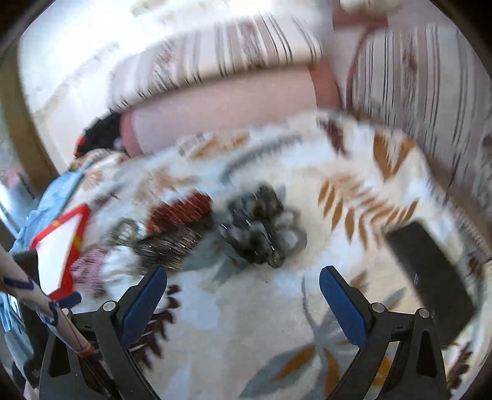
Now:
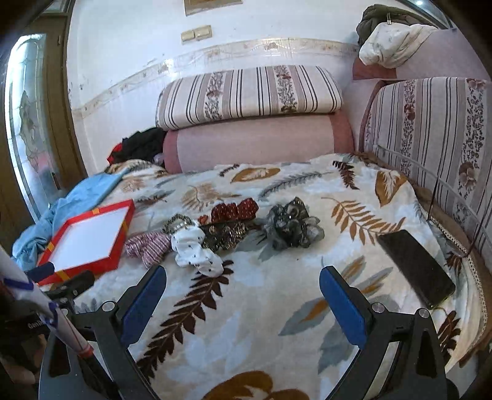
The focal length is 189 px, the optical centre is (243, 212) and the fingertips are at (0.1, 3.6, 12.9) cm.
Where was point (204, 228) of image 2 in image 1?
[138, 246]
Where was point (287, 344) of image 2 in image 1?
out of view
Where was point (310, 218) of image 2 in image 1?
[285, 214]
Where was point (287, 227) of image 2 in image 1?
[247, 239]
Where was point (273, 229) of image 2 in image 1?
[229, 240]
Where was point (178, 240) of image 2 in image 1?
[105, 273]
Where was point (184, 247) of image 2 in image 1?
[110, 282]
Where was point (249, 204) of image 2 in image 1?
[199, 200]
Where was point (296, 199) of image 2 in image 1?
[262, 188]
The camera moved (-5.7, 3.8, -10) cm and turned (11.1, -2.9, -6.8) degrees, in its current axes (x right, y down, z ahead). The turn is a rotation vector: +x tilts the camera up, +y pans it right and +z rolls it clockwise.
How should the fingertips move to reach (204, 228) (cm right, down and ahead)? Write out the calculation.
In image 1: (138, 246)
Lens distortion: too large to triangulate
Estimated depth ≈ 29.5 cm
Right of the camera ≈ -6.2 cm
Down from the camera ≈ 2.6 cm
Offset = (right, down, depth) - fingertips = (-6.2, 2.6, 29.5) - (0.1, 3.6, 12.9) = (-6.3, -1.0, 16.6) cm
Between the fingers? no
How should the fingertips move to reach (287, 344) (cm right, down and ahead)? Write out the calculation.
In image 1: out of view, so can't triangulate
Estimated depth ≈ 15.7 cm
Right of the camera ≈ 4.6 cm
Down from the camera ≈ 13.7 cm
Offset = (right, down, depth) - fingertips = (4.6, 13.7, 15.7) - (0.1, 3.6, 12.9) = (4.5, 10.1, 2.8) cm
Between the fingers? no
